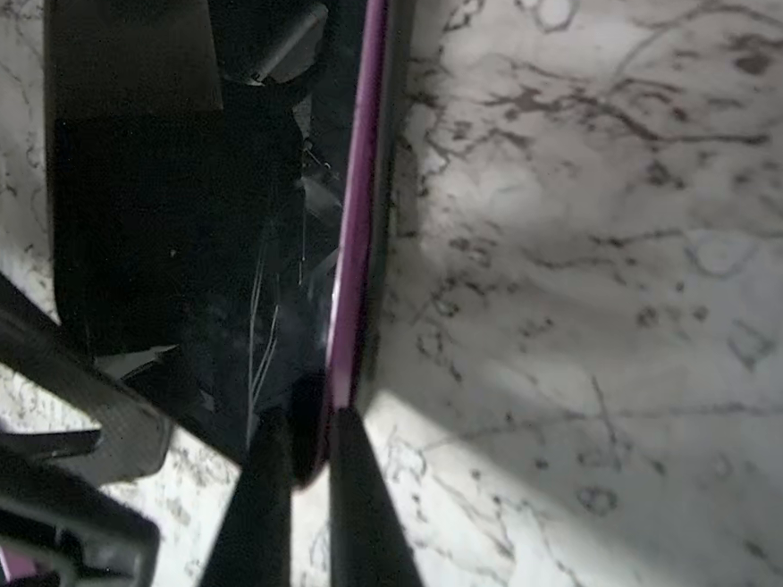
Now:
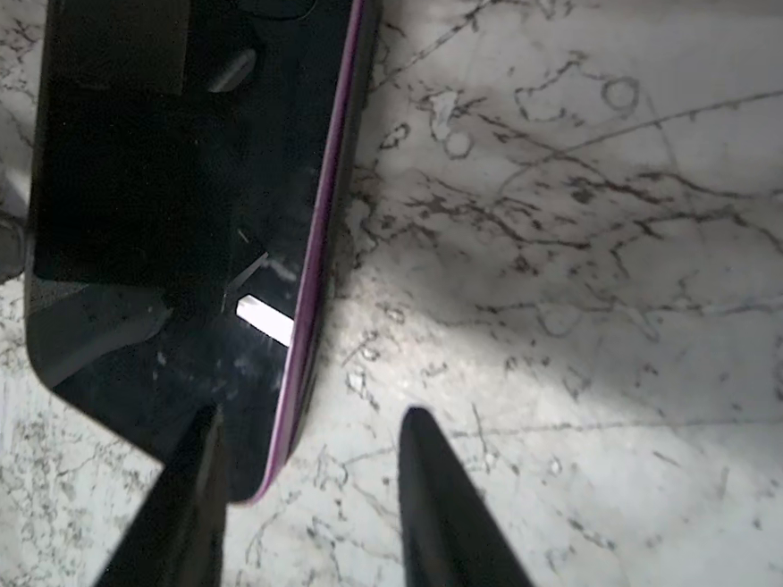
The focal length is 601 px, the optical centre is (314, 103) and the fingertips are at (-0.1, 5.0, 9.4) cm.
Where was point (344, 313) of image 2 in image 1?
[410, 255]
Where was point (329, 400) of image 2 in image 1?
[397, 368]
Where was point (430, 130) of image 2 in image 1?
out of view
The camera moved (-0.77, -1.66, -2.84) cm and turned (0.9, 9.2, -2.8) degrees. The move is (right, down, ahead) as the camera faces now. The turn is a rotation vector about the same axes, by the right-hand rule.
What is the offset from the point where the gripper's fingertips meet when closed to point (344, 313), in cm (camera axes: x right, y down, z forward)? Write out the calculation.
In image 1: (410, 255)
Lens distortion: small, but non-square pixels can throw off triangulation
Depth by eye ≈ 12.8 cm
Right of the camera ≈ 0.6 cm
Down from the camera ≈ 4.2 cm
Offset = (right, down, depth) - fingertips = (0.6, 4.2, 12.8) - (-0.1, 5.0, 9.4) = (0.7, -0.8, 3.4) cm
Would closing now pinch that exact spot? no
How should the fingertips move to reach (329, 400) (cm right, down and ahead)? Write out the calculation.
In image 1: (397, 368)
Lens distortion: small
With the camera's turn undone = (397, 368) rotated by (-0.9, -9.2, 2.8) degrees = (287, 379)
Disparity in x = 287 - 329 = -42 px
Pixels from centre = 287 - 314 = -27 px
Depth = (focal length · move right - pixels from centre · move ahead) / disparity = (601 · (-0.77) - (-27) · (-2.84)) / (-42) = (-462.77 - 76.68) / (-42) = -539.45 / (-42) = 12.8 cm
Right of the camera ≈ 0.3 cm
Down from the camera ≈ 6.0 cm
Offset = (right, down, depth) - fingertips = (0.3, 6.0, 12.8) - (-0.1, 5.0, 9.4) = (0.4, 1.0, 3.4) cm
Would closing now pinch that exact spot? no
